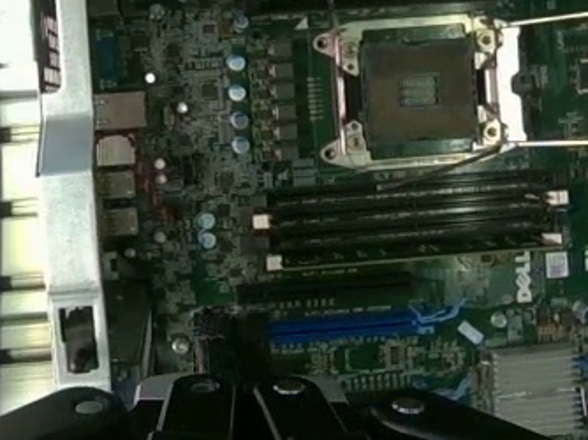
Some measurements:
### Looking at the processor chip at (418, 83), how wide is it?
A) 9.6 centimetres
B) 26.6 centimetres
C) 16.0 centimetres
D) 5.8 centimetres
D)

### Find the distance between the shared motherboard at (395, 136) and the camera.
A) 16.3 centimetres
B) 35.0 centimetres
B)

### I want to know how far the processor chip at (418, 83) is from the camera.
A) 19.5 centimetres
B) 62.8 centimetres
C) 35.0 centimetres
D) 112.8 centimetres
C)

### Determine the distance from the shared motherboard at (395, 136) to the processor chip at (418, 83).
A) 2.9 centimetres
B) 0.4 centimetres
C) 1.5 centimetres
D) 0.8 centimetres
A)

